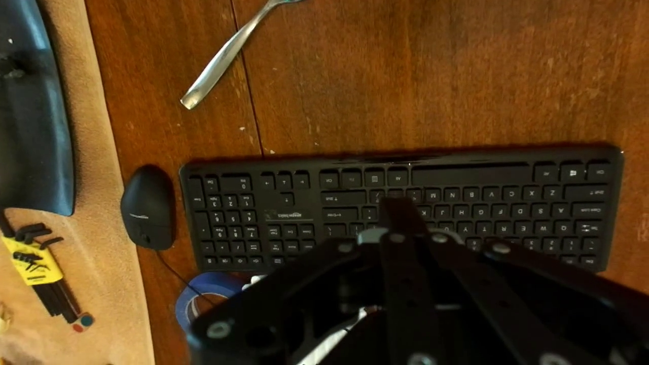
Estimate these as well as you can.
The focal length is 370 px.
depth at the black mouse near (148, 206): 0.420 meters.
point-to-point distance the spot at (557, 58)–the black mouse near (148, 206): 0.440 meters.
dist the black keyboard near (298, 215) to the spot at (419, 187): 0.134 meters.
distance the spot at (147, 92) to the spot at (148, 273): 0.241 meters.
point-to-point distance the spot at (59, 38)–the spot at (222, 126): 0.181 meters.
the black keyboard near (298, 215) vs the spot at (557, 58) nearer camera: The spot at (557, 58).
